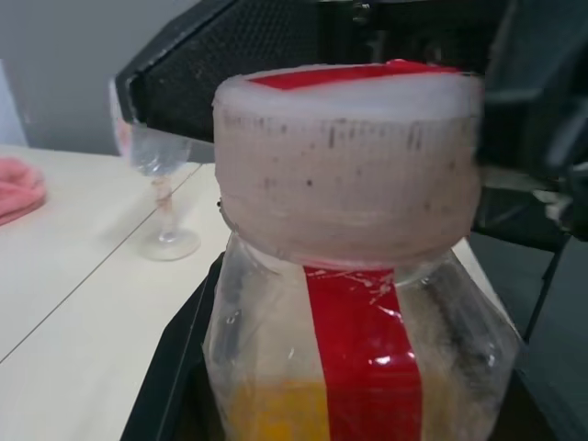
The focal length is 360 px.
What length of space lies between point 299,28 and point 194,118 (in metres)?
0.035

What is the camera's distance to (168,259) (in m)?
0.404

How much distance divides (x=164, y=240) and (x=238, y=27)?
39.8cm

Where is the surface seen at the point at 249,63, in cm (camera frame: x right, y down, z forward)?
(-0.9, -3.2, 7.2)

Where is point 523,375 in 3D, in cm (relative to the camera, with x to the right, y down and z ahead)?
(3.9, 2.6, 6.0)

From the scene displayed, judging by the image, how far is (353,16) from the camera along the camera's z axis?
0.088 m

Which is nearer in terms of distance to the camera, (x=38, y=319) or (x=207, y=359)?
(x=207, y=359)

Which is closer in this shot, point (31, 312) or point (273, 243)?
point (273, 243)

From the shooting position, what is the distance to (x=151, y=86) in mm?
62

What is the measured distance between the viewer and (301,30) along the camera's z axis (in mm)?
82

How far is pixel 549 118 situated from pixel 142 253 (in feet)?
1.375

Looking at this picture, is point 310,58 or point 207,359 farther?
point 310,58

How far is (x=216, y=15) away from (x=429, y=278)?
0.198 feet

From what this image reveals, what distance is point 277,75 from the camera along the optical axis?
0.059 m

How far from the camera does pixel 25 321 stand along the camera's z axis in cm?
31.5

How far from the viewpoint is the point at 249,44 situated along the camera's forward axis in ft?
0.234

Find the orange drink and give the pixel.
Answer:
[275,413]

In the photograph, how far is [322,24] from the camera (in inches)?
3.44
